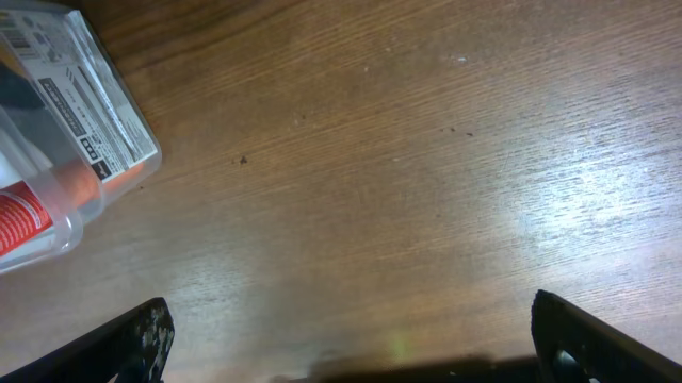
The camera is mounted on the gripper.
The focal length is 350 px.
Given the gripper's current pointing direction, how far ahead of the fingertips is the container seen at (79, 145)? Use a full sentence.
The remaining forward travel before the fingers are even with the container is 10 centimetres.
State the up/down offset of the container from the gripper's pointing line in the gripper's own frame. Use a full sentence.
The end-effector-frame vertical offset from the gripper line to the container comes out to 2 centimetres up.
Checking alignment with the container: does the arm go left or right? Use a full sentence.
To reach the container, the hand has to go left.
